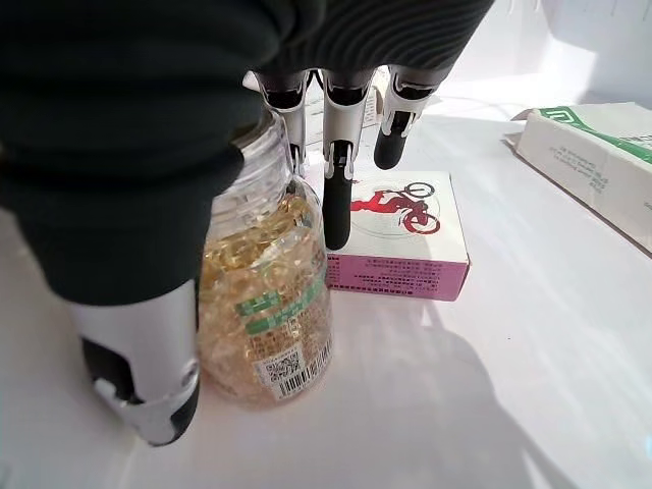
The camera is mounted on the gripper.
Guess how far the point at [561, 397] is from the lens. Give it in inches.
approx. 3.8 in

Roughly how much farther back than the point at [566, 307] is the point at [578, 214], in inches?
approx. 1.5 in

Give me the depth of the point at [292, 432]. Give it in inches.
approx. 3.8 in

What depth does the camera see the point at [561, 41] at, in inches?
approx. 12.8 in

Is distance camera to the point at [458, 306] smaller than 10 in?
yes

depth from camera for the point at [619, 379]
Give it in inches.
approx. 3.9 in

